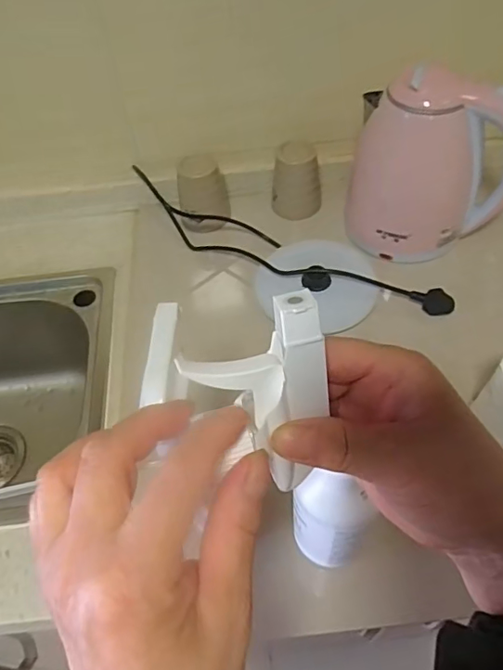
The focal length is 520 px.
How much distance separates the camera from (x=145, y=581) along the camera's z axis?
0.156 metres

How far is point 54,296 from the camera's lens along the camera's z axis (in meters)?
0.714

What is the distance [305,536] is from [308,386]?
0.997 ft

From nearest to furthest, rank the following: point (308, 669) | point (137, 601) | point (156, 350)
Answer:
1. point (137, 601)
2. point (156, 350)
3. point (308, 669)

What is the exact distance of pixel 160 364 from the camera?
0.322m

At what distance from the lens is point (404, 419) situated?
20.8 centimetres

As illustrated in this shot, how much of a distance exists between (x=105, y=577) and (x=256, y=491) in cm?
6.2

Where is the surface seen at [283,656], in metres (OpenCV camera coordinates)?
(0.071, 0.710, 1.137)

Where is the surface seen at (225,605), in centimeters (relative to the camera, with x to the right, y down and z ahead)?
(-0.9, 9.2, 17.5)

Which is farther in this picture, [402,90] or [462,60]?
[462,60]

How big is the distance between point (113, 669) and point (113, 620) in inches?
0.63

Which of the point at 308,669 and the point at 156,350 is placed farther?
the point at 308,669

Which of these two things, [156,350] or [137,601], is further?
[156,350]

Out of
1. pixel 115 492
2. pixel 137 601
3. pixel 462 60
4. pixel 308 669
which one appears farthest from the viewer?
pixel 308 669

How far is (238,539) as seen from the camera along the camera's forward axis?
0.612ft

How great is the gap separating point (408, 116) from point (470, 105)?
2.63 inches

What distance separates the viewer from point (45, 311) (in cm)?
81.9

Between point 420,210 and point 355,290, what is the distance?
129mm

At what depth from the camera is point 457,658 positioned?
0.214 meters

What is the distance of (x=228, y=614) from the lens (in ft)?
0.571

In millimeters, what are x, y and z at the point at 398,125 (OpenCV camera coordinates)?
(171, -243, 598)

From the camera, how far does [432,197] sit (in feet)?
2.075

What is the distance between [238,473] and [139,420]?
0.139ft
